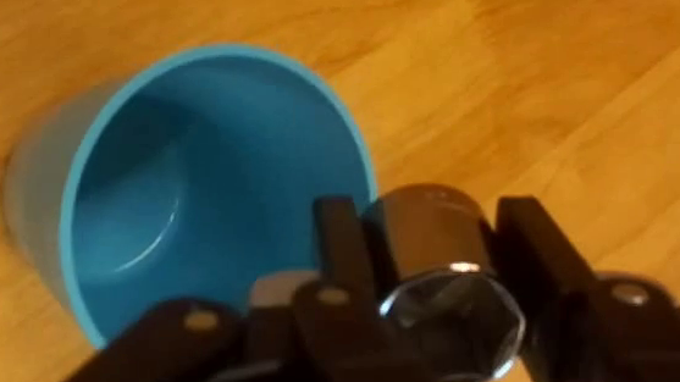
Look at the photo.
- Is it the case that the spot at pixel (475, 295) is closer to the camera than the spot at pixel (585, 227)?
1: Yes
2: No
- 1: Yes
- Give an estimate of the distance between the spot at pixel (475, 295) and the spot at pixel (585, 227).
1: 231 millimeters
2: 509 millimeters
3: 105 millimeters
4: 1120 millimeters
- 1: 231 millimeters
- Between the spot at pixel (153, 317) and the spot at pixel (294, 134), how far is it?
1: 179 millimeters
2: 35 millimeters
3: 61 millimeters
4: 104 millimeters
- 4: 104 millimeters
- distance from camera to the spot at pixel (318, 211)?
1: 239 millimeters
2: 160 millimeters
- 2: 160 millimeters
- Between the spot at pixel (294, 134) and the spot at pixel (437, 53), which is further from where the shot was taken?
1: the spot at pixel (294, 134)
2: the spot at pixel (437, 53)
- 2: the spot at pixel (437, 53)
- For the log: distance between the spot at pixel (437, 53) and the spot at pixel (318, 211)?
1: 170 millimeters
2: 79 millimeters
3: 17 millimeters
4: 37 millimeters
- 1: 170 millimeters
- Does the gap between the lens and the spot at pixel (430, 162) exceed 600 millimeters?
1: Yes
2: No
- 2: No
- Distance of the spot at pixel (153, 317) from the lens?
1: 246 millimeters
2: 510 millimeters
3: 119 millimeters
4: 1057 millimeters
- 3: 119 millimeters
